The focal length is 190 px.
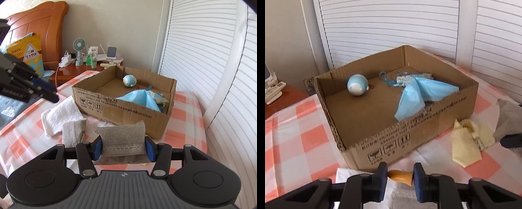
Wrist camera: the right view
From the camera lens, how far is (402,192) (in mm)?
225

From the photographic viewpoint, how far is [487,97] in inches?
15.16

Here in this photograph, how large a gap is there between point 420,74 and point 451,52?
0.763 ft

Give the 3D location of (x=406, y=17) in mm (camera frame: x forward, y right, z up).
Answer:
(587, 43, 299)

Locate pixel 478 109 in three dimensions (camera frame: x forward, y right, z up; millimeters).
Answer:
(358, 177, -8)

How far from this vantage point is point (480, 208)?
0.064 m

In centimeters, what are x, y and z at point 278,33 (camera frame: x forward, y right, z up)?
(73.9, -56.3, 35.9)

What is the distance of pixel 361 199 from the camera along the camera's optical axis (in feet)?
0.234

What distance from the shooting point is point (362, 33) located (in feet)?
2.454

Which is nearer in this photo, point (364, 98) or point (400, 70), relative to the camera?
point (364, 98)

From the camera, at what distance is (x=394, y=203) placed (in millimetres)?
218

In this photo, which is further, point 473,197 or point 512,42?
point 512,42

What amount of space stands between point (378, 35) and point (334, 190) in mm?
698

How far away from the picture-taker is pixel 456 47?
1.656ft

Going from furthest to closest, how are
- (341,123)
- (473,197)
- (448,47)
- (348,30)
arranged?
(348,30) → (448,47) → (341,123) → (473,197)

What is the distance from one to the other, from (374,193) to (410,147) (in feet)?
0.642

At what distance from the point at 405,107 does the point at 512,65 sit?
1.126 feet

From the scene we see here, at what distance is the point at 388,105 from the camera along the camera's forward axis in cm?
37.8

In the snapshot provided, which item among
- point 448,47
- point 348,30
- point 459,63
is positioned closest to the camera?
point 459,63

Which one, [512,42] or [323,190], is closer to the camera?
[323,190]

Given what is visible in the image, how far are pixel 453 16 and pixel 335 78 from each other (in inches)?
14.88

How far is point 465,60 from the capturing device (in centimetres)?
50.6

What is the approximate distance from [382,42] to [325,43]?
40.5 cm
